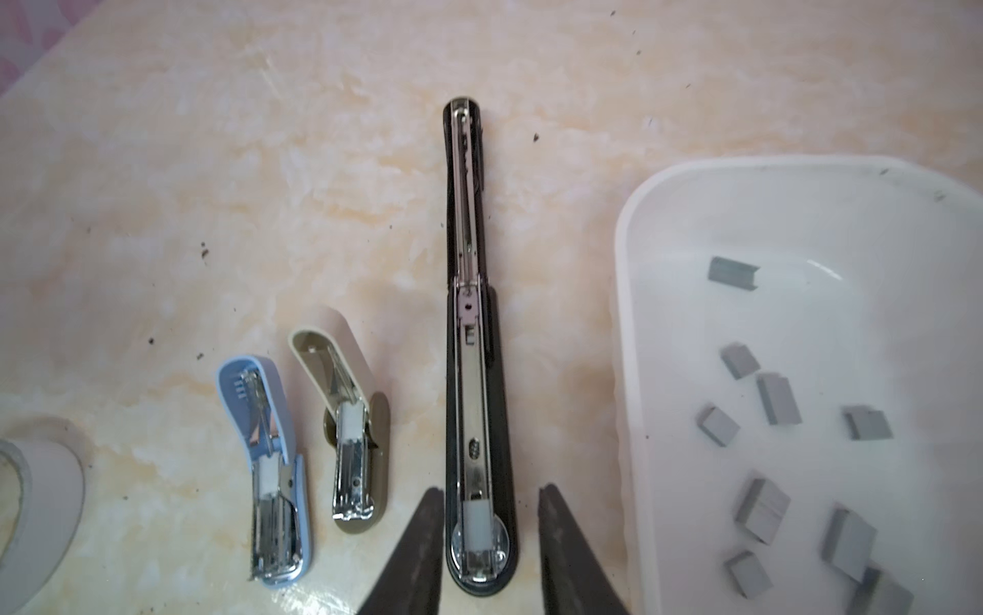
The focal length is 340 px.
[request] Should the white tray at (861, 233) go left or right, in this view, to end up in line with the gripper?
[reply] left
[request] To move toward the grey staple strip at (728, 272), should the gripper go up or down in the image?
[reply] up
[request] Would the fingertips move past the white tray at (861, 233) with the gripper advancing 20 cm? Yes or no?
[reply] yes
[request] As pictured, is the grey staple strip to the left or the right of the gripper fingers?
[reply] right
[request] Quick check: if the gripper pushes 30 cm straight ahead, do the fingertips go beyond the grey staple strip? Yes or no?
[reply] yes
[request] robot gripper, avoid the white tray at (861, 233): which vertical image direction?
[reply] down
